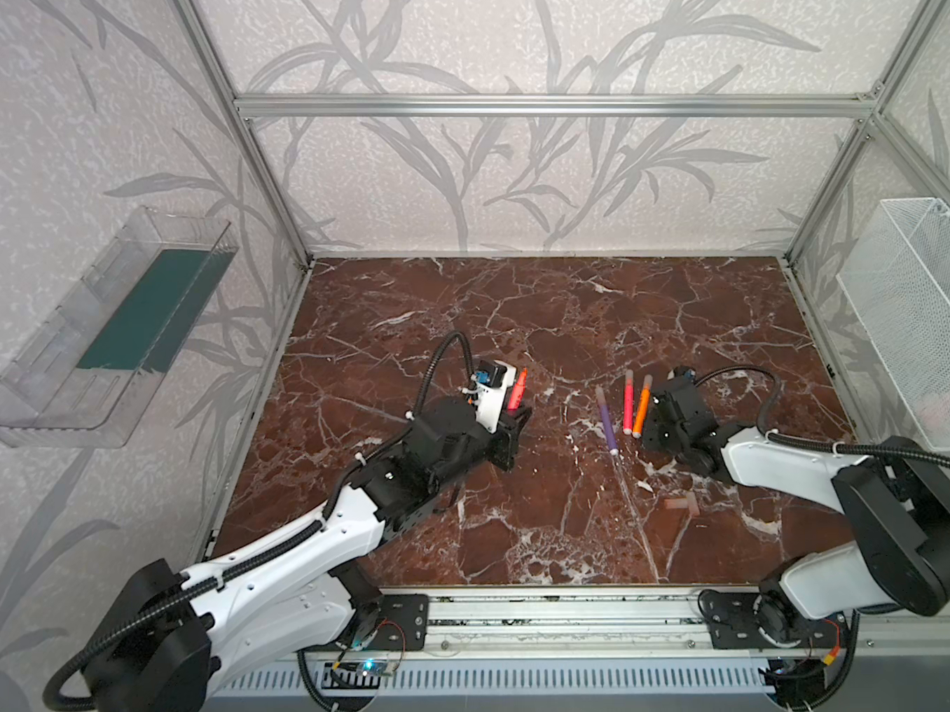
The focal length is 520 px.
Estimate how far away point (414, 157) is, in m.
1.075
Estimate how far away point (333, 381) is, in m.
1.022
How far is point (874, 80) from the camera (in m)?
0.952
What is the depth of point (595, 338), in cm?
108.8
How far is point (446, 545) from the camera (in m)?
0.823
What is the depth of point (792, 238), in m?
1.242
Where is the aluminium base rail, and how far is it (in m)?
(508, 622), 0.766 m
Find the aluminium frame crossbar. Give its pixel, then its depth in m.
(482, 106), 0.975 m
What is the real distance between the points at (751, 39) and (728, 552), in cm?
86.4
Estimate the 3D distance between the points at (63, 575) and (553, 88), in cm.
102.3
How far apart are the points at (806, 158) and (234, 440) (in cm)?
128.7
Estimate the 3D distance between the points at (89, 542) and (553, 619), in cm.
63.9
